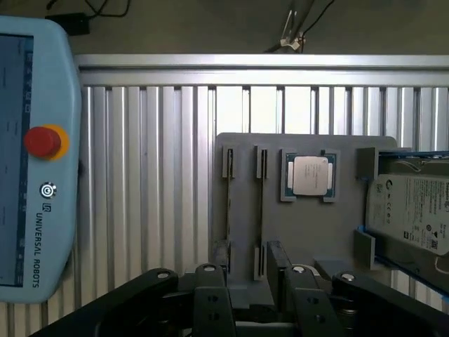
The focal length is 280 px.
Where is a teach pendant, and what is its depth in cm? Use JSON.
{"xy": [35, 161], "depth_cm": 28.1}
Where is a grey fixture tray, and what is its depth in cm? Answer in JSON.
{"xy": [308, 232], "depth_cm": 31.5}
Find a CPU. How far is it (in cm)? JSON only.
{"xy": [308, 175], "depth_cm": 30.0}
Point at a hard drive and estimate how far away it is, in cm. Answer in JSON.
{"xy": [413, 211], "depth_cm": 23.4}
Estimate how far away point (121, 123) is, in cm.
32.2
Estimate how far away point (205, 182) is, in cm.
32.2
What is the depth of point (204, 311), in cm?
7.8
